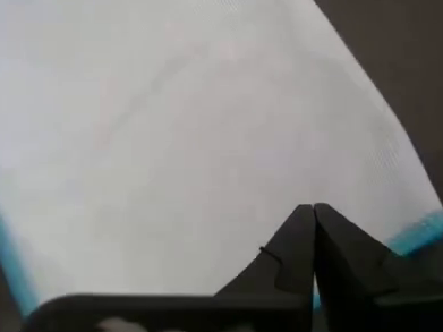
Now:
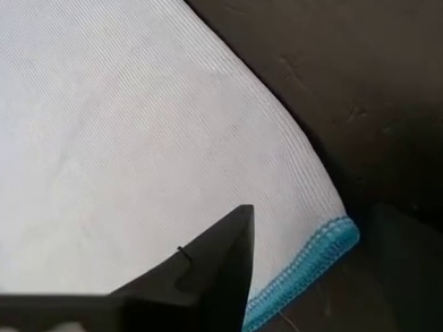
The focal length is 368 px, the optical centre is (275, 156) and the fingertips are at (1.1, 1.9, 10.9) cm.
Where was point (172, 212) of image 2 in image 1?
[252, 193]
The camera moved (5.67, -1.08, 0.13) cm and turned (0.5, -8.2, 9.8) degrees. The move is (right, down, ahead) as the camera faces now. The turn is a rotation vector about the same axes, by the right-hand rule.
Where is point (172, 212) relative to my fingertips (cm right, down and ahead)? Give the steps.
In image 1: (252, 193)
Lens distortion: small
Corrected for the turn = (252, 193) rotated by (-0.5, 8.2, -9.8) degrees = (311, 195)
Parallax in x = 311 - 172 = 139 px
Pixels from centre = 311 - 275 = 36 px
Depth = (focal length × move right - pixels from centre × move ahead) / parallax = (368 × 5.67 - 36 × 0.13) / 139 = (2086.56 - 4.68) / 139 = 2081.88 / 139 = 15.0 cm
Right of the camera = (x - centre x) × depth / focal length = (172 - 275) × 15.0 / 368 = -4.2 cm
Down from the camera = (y - centre y) × depth / focal length = (212 - 156) × 15.0 / 368 = 2.3 cm
From the fingertips = (right, down, depth) - fingertips = (-4.2, 2.3, 15.0) - (1.1, 1.9, 10.9) = (-5.3, 0.4, 4.1) cm
Between the fingers? no
